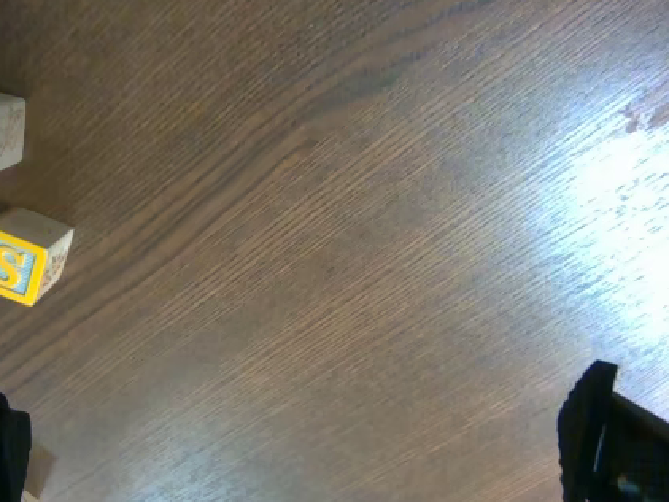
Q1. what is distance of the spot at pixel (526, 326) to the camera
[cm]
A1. It's about 27.9 centimeters away.

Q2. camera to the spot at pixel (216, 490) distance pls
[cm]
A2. Roughly 30.3 centimeters from the viewpoint.

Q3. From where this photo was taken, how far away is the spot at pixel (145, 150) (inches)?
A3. It's 8.9 inches away.

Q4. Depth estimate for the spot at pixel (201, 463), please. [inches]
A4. The depth is 11.6 inches.

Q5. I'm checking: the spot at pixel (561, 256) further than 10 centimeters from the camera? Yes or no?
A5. yes

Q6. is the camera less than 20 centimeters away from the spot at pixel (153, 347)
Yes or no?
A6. no

